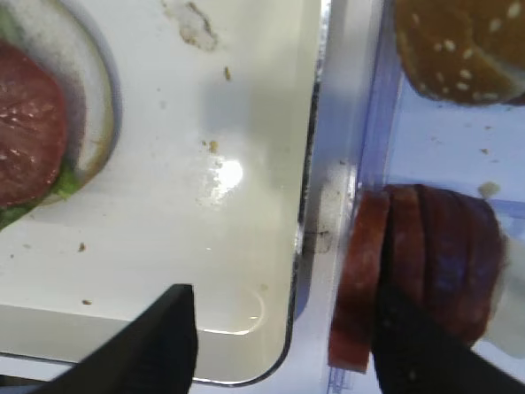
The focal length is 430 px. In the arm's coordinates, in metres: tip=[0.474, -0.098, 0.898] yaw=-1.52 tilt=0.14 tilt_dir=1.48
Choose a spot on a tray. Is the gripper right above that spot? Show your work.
Tray: pixel (193, 203)
Going straight down, the gripper lands at: (304, 234)
Offset right in the image ≈ -0.052 m
Offset up in the image ≈ 0.003 m
Image right, in the arm's axes = (cos(yaw), sin(yaw)) = (cos(-1.52), sin(-1.52)) = (0.051, -0.999)
Image up, in the arm's axes = (-sin(yaw), cos(yaw)) = (0.999, 0.051)
Move = offset right × image right + offset up × image up = -0.052 × (0.051, -0.999) + 0.003 × (0.999, 0.051) = (0.000, 0.052) m
Goal = tip + move = (0.474, -0.098) + (0.000, 0.052) = (0.474, -0.046) m
Length of the move = √(0.000² + 0.052²) = 0.052 m
Lined up (within 0.02 m)? 0.052 ≥ 0.02, so no
